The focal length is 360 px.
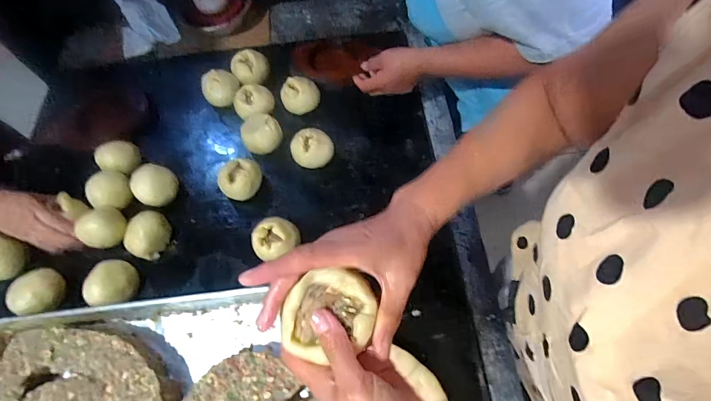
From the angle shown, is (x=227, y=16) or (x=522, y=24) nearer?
(x=522, y=24)

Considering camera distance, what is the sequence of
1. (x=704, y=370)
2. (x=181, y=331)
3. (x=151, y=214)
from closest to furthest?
(x=704, y=370), (x=181, y=331), (x=151, y=214)

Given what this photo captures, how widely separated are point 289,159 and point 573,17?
501 millimetres

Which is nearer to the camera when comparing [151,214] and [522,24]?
[522,24]

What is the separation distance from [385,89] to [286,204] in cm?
27.7

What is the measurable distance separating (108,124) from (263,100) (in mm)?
351

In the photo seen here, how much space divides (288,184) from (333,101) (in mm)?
206

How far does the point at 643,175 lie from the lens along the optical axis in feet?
0.707

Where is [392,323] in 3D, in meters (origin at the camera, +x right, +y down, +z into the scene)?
(0.028, 0.094, 0.275)

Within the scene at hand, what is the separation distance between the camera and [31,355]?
0.526 metres

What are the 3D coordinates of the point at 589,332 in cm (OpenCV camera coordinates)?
(15.3, 8.7, 23.7)

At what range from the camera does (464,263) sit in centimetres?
62.0

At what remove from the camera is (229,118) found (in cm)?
76.7

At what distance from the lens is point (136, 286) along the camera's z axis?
0.609m

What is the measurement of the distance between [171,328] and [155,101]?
503 mm

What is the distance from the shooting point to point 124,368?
0.517m

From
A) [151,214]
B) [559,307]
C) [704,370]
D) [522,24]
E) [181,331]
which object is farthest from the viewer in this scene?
[151,214]

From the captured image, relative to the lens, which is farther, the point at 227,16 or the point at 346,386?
the point at 227,16

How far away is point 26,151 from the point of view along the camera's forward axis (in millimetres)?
740

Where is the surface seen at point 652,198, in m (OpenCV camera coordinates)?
(0.171, -0.001, 0.208)

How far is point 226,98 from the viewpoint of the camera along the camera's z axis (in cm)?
75.3

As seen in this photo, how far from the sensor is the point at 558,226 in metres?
0.275

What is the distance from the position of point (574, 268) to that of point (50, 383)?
0.681 meters
